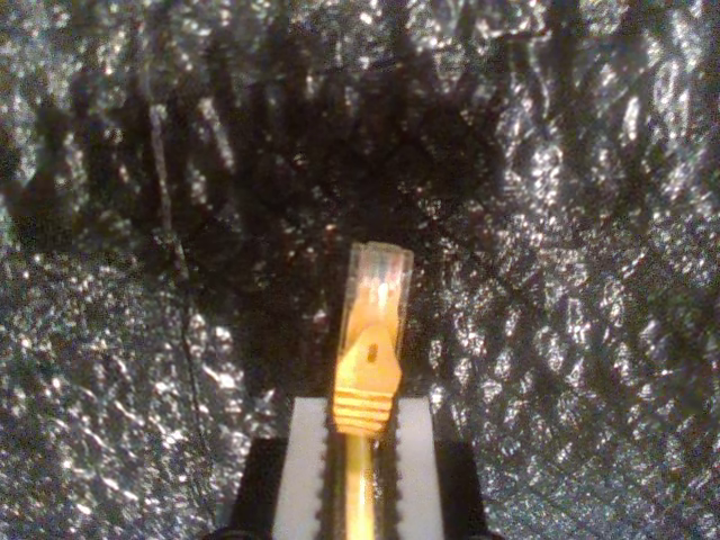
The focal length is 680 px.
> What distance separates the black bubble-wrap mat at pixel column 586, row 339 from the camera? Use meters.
Looks like 0.158 m.
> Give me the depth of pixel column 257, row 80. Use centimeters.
Looks like 11.5 cm.
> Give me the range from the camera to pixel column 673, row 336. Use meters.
About 0.162 m from the camera.
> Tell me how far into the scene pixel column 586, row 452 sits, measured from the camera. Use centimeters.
It's about 17.5 cm away.
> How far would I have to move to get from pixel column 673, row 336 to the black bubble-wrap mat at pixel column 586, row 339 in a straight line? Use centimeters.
Around 2.2 cm, point to point.
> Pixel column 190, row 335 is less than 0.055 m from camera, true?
no
